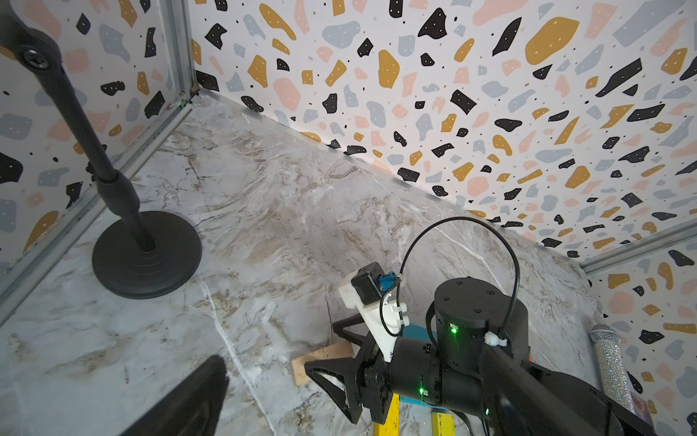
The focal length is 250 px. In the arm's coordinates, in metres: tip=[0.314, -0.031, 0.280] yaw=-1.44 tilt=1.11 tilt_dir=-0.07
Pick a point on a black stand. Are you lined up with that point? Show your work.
Black stand: at (143, 264)
Going straight down, the gripper lands at: (260, 393)
Error right in the image ≈ -0.166 m
Error up in the image ≈ 0.124 m
Image right, in the arm's axes = (cos(yaw), sin(yaw)) = (cos(-1.44), sin(-1.44)) = (0.130, -0.991)
Image up, in the arm's axes = (-sin(yaw), cos(yaw)) = (0.991, 0.130)
Move = error right × image right + error up × image up = -0.166 × (0.130, -0.991) + 0.124 × (0.991, 0.130) = (0.101, 0.181) m
Target = tip + move = (0.314, -0.031) + (0.101, 0.181) = (0.415, 0.150) m
Length of the move = √(0.101² + 0.181²) = 0.207 m
Lined up (within 0.02 m)? 0.207 ≥ 0.02, so no
